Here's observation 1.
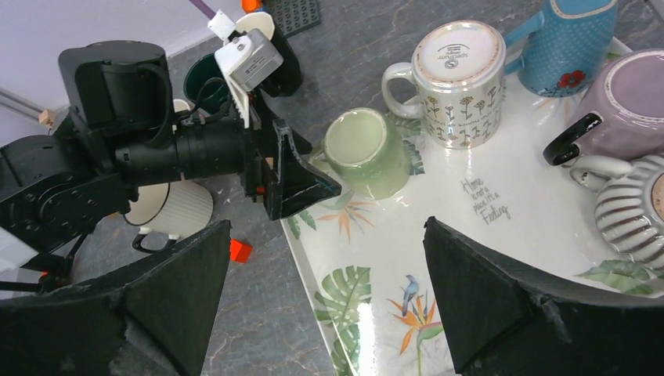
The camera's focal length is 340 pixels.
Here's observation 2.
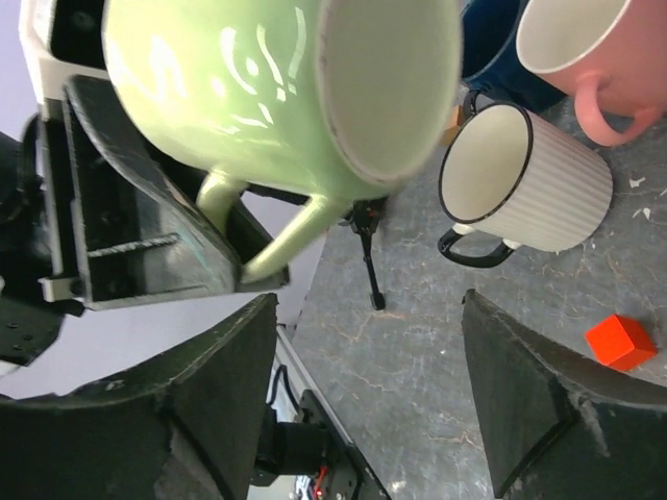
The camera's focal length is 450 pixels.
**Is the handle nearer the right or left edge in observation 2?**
right

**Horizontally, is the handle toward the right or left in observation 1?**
right

